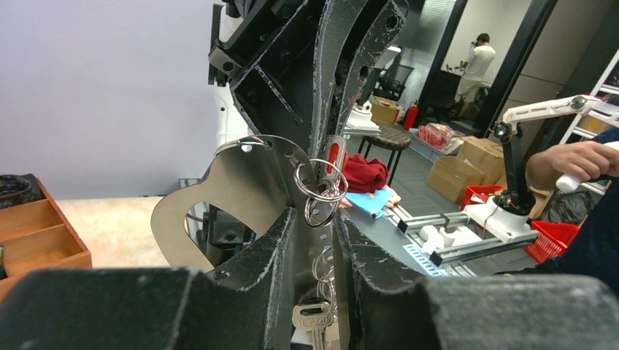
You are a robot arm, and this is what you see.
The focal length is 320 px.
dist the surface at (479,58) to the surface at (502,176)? about 1824 mm
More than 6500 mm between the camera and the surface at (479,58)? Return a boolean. false
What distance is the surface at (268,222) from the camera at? about 148 mm
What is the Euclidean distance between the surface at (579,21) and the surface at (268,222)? about 4725 mm
